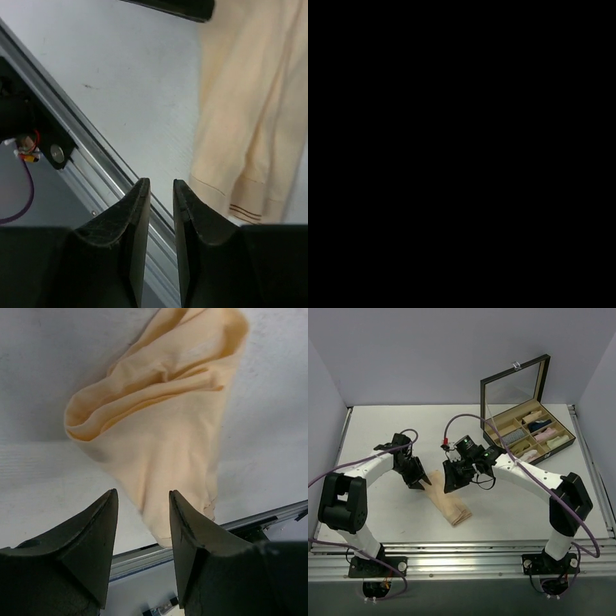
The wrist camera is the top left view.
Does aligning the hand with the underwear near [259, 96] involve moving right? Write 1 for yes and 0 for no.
1
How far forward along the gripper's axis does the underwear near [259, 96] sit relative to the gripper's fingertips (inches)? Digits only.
3.6
